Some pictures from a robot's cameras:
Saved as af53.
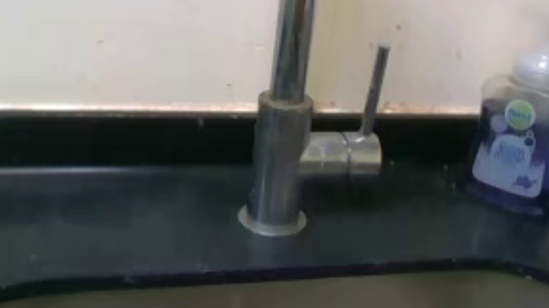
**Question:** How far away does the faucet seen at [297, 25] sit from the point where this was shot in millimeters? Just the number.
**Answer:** 387

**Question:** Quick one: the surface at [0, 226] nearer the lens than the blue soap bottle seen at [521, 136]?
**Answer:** yep

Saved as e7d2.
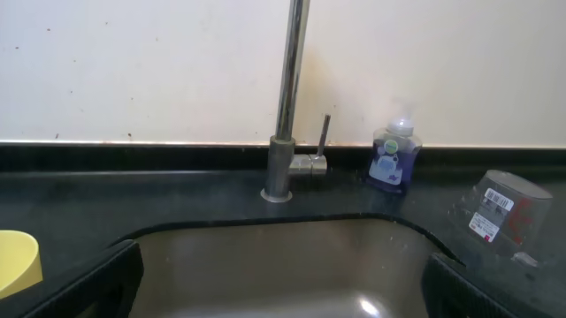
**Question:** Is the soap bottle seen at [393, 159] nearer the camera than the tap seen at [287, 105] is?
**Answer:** nope

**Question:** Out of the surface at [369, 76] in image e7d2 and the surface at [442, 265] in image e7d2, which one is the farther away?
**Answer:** surface at [369, 76] in image e7d2

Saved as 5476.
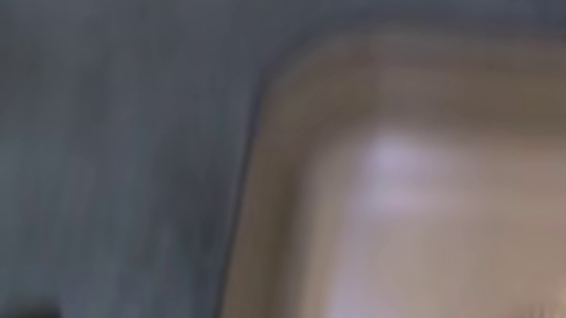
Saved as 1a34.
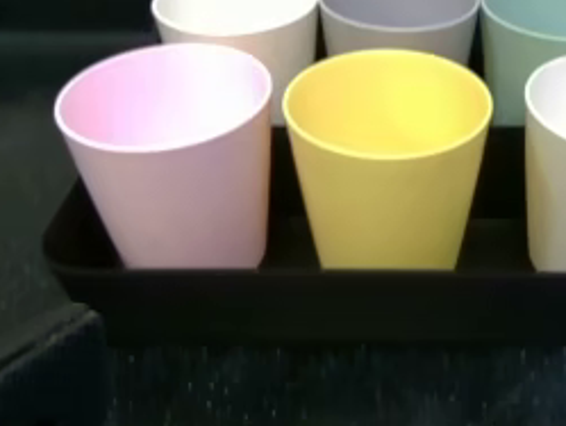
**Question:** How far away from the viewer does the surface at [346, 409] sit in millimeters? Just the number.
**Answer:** 268

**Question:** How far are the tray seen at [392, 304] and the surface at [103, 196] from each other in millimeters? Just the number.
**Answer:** 108

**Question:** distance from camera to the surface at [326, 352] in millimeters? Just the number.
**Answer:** 290

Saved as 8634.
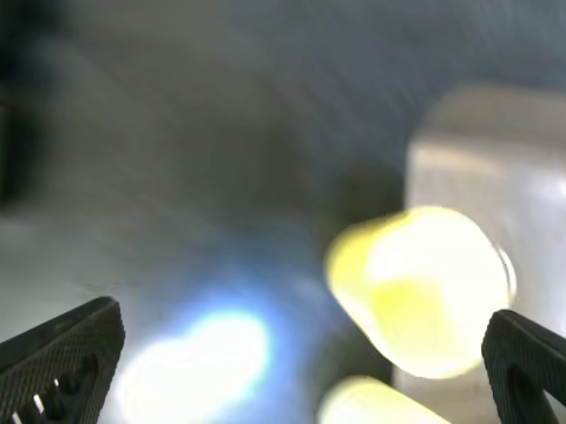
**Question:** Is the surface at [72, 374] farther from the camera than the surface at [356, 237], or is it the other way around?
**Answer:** surface at [356, 237]

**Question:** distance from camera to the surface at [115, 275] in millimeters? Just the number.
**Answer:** 221

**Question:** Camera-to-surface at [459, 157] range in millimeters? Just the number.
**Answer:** 286

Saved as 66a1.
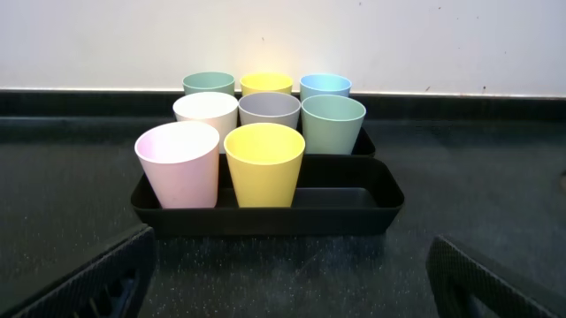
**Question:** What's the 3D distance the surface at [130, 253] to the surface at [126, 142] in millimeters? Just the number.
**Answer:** 381

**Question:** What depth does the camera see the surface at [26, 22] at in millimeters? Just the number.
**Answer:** 410

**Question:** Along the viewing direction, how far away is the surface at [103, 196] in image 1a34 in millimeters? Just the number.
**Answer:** 272

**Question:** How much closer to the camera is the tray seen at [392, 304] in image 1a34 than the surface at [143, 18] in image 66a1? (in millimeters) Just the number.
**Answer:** 144

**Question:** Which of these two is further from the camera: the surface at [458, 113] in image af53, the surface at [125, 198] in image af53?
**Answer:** surface at [458, 113] in image af53

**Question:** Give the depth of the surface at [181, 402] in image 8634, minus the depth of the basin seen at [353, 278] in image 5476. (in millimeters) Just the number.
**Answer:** -136

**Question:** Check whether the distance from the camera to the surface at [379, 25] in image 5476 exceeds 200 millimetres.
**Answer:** yep

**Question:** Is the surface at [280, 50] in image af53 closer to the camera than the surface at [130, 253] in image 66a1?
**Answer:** nope

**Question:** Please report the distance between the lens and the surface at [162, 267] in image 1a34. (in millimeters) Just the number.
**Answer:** 292

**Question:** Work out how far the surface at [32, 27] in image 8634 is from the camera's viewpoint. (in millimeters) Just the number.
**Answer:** 213

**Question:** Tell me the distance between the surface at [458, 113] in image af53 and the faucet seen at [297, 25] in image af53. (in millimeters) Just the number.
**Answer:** 236

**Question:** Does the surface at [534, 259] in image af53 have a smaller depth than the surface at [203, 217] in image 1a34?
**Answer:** nope

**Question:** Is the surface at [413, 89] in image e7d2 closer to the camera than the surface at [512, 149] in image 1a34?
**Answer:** nope

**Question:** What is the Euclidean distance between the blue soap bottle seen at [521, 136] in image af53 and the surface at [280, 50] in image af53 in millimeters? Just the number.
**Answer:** 220

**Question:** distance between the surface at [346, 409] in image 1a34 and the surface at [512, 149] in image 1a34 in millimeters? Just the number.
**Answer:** 127

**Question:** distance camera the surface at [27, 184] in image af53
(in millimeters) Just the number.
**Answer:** 462

